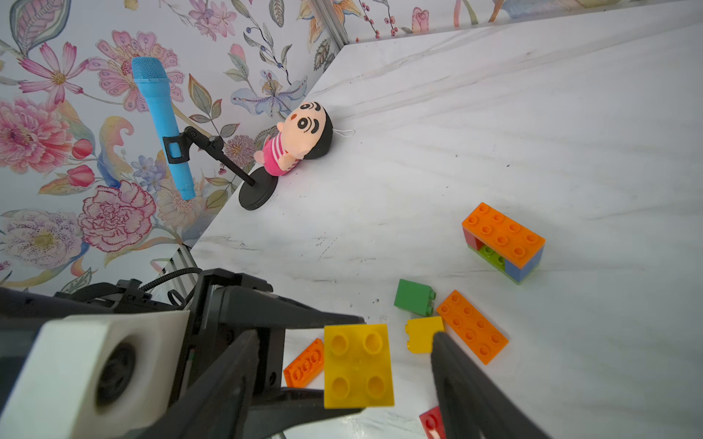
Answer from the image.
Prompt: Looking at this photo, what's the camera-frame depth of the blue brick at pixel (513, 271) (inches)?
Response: 9.4 inches

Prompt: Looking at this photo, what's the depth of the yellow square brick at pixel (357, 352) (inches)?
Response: 4.3 inches

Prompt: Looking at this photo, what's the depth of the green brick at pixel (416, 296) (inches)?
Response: 11.4 inches

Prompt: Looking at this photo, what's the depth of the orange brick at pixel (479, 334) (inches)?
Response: 9.7 inches

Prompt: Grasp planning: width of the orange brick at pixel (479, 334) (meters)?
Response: 0.031 meters

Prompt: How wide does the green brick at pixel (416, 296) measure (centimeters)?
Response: 4.1 centimeters

